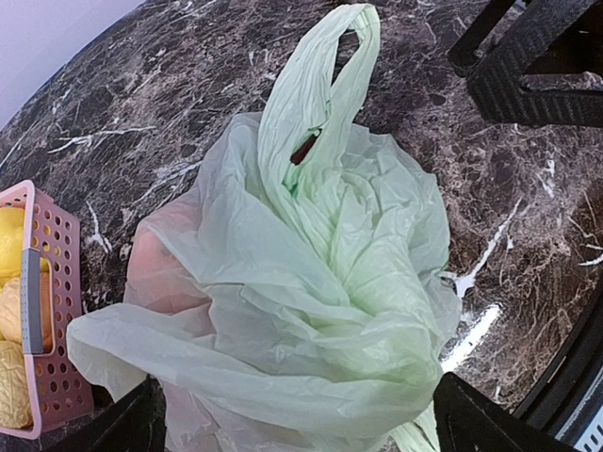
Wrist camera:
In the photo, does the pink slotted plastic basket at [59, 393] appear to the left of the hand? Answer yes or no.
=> Yes
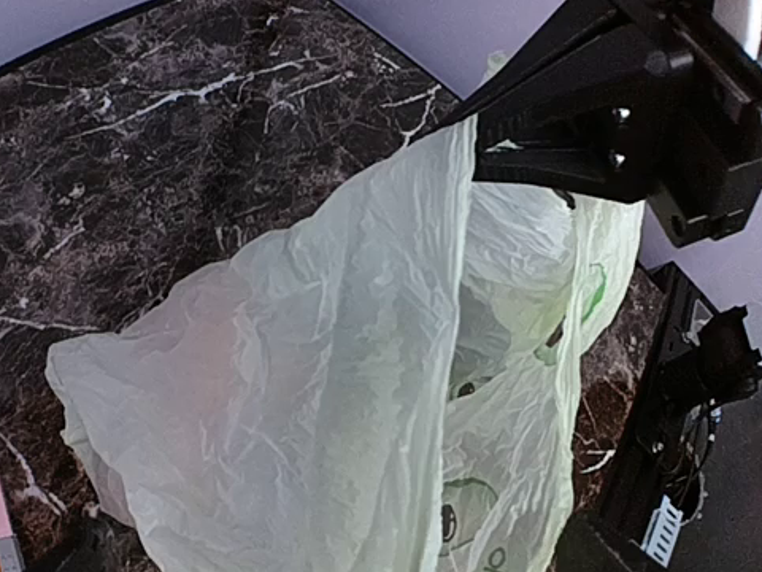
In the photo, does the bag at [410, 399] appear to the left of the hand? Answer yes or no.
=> No
